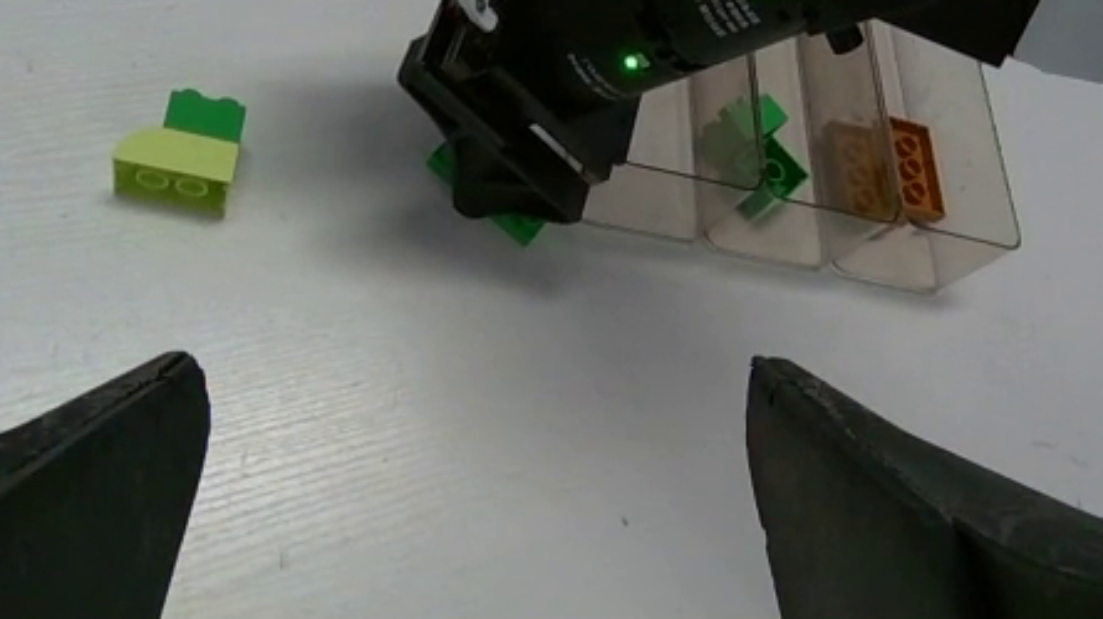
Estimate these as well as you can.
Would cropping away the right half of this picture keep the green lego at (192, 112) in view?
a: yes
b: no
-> a
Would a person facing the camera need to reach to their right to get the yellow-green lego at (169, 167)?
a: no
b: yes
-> b
